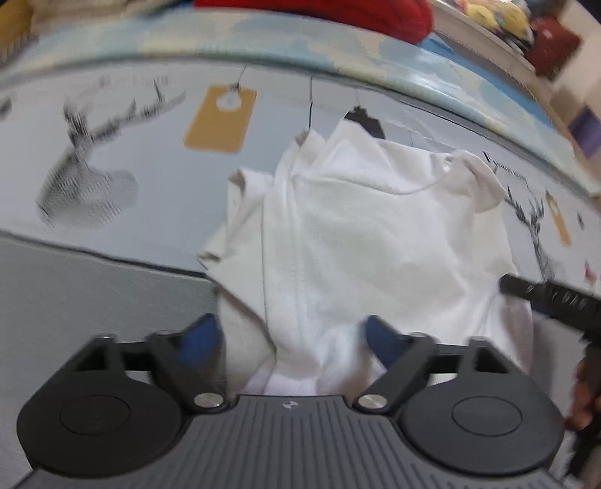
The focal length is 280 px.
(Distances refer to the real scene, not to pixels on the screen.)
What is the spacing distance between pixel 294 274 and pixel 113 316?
128mm

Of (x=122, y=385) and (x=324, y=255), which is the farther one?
(x=324, y=255)

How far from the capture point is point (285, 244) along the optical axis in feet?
0.527

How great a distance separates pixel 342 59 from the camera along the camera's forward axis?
1.201 ft

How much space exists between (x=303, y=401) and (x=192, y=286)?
139 millimetres

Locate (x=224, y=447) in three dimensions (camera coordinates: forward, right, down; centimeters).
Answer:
(4.8, -1.4, 4.0)

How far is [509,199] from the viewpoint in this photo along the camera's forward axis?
311mm

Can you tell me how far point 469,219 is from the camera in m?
0.209

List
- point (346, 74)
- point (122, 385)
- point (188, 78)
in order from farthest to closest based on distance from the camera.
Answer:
point (346, 74) > point (188, 78) > point (122, 385)

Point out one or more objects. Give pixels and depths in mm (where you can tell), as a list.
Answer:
- small white garment (376, 241)
- bed (94, 309): 162 mm

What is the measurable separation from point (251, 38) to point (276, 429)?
491 mm

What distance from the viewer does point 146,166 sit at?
0.219 m

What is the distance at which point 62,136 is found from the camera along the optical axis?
0.217m

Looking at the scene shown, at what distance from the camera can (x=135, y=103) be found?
0.252m

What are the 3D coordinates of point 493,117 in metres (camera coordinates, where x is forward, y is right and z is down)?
(0.413, 0.405, -0.278)

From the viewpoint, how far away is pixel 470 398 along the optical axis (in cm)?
5.8

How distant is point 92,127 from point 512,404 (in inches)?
14.77

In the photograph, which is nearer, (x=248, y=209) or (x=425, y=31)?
(x=248, y=209)
